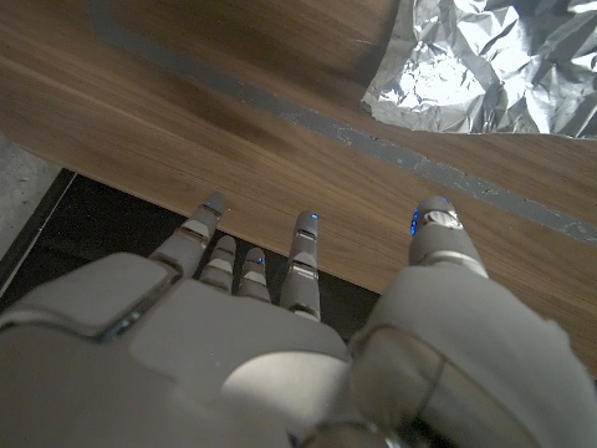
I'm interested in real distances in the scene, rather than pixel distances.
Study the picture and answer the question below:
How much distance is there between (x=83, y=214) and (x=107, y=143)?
6.38 inches

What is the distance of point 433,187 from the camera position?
0.259 meters

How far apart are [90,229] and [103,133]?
176mm

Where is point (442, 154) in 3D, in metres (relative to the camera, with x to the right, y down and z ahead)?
(0.113, -0.050, 0.231)

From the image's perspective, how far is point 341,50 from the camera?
18.6 centimetres

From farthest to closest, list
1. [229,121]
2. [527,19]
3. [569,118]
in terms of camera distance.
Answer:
[229,121], [569,118], [527,19]

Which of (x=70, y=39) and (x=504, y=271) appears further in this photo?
(x=504, y=271)

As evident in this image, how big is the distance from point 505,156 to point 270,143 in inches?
7.38

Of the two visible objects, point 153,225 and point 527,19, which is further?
point 153,225

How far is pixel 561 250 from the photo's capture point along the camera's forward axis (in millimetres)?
285

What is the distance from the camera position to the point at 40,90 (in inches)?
11.09

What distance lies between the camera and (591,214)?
0.244 metres

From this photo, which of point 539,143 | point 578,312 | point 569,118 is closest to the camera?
point 569,118

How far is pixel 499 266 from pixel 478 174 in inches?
5.84

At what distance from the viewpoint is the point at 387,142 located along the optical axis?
233 millimetres

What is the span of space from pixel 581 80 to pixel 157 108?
31.0 cm

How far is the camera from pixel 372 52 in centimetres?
18.3

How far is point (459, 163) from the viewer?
0.233m

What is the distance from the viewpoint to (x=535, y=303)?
37.2 cm

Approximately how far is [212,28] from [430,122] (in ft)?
0.515

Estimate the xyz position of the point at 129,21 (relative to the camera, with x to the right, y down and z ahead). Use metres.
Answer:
(-0.126, -0.139, 0.201)

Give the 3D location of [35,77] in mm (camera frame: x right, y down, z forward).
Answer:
(-270, -138, 268)

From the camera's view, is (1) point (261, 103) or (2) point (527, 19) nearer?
(2) point (527, 19)
